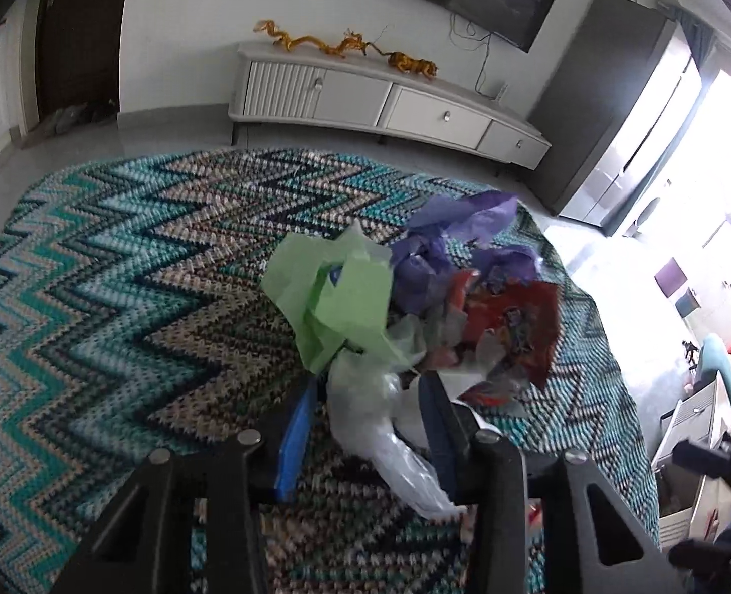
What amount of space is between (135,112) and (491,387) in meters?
1.70

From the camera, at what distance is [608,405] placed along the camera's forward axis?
0.20m

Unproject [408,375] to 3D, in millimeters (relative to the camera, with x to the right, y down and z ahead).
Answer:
(20, 36, 138)

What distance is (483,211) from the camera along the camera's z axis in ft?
0.48

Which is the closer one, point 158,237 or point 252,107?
point 158,237

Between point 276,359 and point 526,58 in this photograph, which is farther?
point 526,58

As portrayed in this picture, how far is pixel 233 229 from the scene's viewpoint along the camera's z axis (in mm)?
190

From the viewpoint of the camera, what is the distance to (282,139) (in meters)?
1.20

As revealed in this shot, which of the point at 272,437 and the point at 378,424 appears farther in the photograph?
the point at 378,424

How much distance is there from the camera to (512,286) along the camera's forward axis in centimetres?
16.9

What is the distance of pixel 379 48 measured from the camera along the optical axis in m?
1.12

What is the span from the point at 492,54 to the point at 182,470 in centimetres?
200.6

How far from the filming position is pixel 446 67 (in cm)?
128.1

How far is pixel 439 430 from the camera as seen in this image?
86mm

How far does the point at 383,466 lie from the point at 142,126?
1.63 meters

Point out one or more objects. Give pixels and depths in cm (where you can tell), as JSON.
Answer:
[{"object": "white TV cabinet", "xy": [383, 106], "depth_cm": 116.1}, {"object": "zigzag rug", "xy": [121, 286], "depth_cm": 14.0}, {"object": "crumpled clear plastic bag", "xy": [372, 411]}, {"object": "red snack bag", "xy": [517, 321], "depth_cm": 17.1}]

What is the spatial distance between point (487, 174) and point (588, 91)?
0.95 m

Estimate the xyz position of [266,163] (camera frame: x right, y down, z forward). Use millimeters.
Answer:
(-86, -116, 240)
